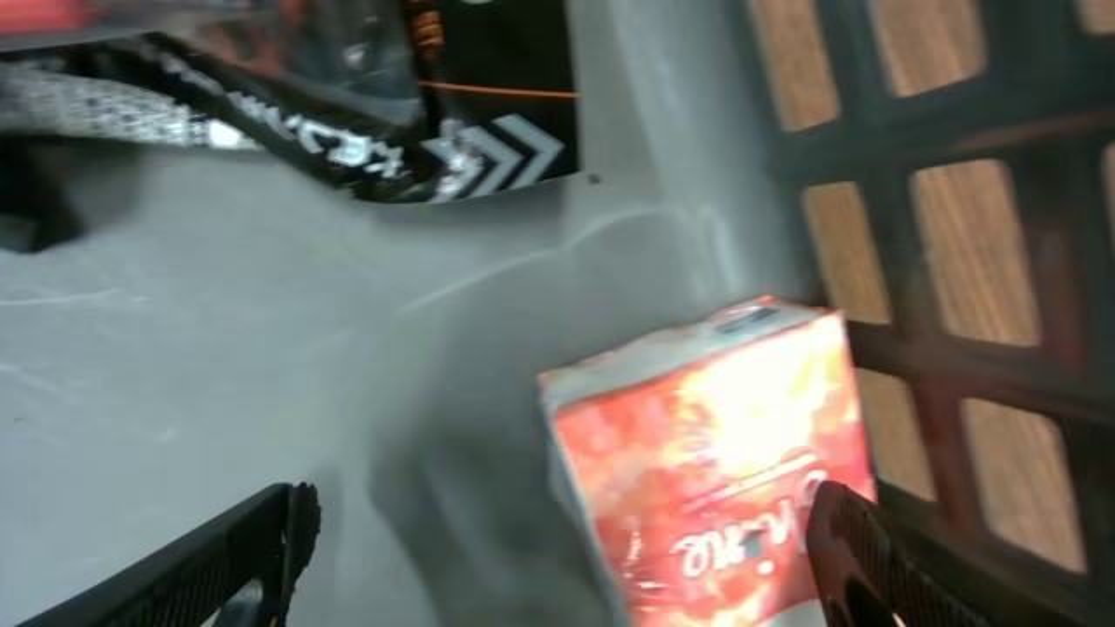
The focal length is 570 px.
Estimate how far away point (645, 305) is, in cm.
12.1
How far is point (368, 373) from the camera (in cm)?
11.5
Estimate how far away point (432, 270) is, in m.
0.114
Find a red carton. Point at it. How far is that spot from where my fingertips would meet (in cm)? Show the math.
Where the fingertips would meet: pixel (552, 514), depth ~ 9.5 cm
Red carton: pixel (706, 417), depth ~ 9.5 cm
Ahead = object depth - fingertip depth = 9.5 - 9.5 = 0.0 cm
Right of the fingertips ~ 2.6 cm
Down from the fingertips ~ -1.6 cm
Total distance = sqrt(ahead**2 + right**2 + down**2) = sqrt(0.0**2 + 2.6**2 + (-1.6)**2) = 3.1 cm
